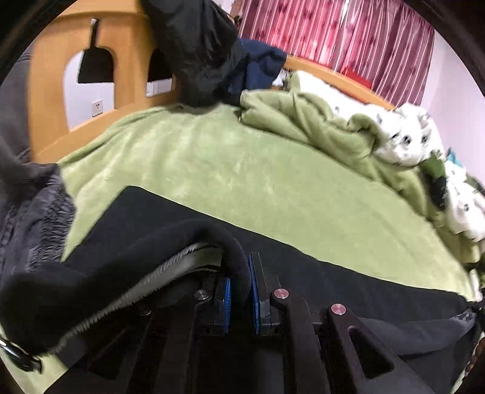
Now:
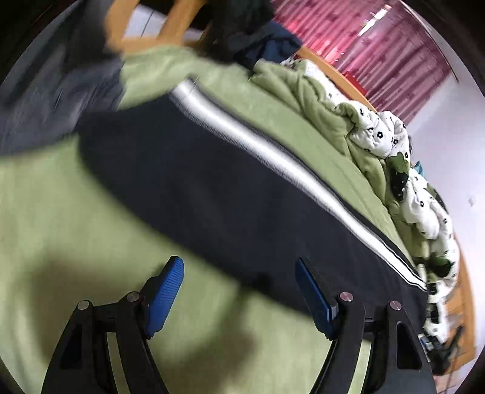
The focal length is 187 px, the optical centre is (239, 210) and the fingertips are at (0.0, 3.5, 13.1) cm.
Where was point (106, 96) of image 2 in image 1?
[52, 239]
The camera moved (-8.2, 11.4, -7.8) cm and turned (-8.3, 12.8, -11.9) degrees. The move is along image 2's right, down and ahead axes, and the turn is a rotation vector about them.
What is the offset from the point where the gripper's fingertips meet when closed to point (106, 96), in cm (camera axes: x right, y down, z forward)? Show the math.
Same point in image 1: (52, 239)
Lens distortion: too large to triangulate
Depth: about 16.4 cm
Right of the camera: about -17.4 cm
Down from the camera: about -14.9 cm
From the fingertips = (right, down, depth) - fingertips = (-17.4, -14.9, 16.4) - (0.0, 3.5, 13.1) = (-17.4, -18.4, 3.3) cm
Between the fingers? no
